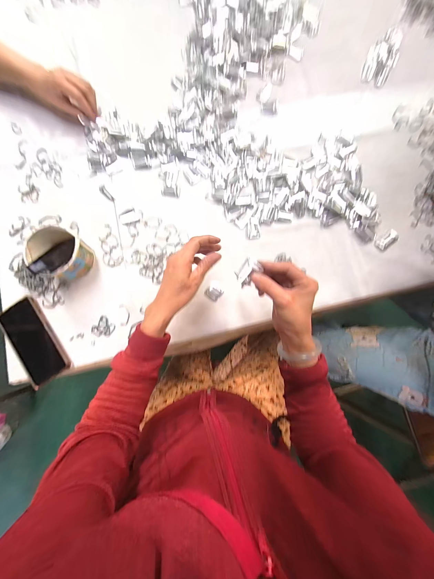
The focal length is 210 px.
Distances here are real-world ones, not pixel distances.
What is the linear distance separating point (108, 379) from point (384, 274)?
0.57 meters

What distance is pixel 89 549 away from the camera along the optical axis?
0.14 m

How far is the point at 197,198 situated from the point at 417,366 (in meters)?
0.65

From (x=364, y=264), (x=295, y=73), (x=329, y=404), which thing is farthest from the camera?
(x=295, y=73)

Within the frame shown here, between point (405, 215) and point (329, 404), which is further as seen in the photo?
point (405, 215)

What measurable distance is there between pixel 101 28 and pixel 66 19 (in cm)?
8.8

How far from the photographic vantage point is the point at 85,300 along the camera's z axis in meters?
0.44

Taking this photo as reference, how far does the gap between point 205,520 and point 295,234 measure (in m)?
0.47

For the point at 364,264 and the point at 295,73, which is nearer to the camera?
the point at 364,264

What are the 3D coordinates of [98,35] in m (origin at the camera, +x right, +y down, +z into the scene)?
(-0.292, -0.624, 0.522)

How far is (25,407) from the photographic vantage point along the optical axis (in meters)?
1.18

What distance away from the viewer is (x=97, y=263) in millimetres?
449

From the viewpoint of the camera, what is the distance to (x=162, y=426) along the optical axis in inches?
15.72

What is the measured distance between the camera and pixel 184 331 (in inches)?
17.44

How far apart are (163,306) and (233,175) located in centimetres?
34.2

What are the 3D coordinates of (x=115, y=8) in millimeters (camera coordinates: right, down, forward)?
(-255, -708, 534)

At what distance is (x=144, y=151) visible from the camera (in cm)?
47.5

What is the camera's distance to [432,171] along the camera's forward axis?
1.619 ft

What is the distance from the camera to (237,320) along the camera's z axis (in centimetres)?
43.8

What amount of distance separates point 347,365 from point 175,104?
77.0cm

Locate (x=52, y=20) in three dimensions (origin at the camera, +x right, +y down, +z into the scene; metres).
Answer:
(-0.404, -0.661, 0.522)

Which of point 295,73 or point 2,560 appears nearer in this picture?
point 2,560

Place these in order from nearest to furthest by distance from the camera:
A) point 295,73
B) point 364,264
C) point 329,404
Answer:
point 329,404 → point 364,264 → point 295,73
